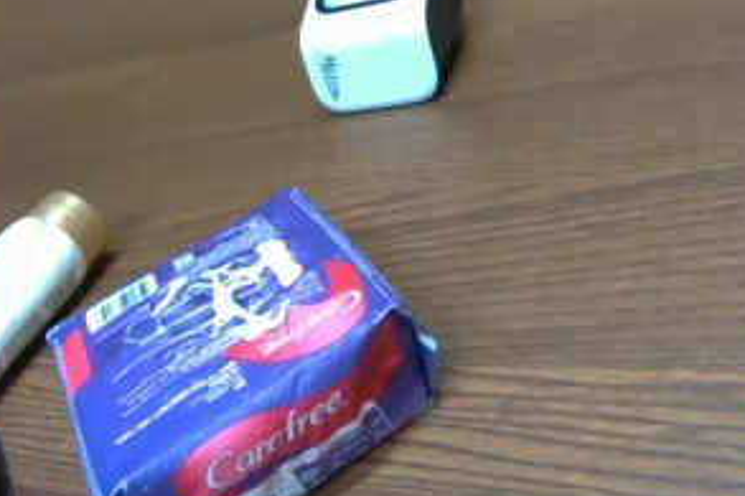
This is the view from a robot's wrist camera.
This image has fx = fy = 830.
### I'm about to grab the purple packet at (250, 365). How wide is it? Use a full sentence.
The purple packet at (250, 365) measures 12.2 cm across.

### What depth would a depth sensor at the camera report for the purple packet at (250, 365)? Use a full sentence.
The depth of the purple packet at (250, 365) is 29.5 cm.

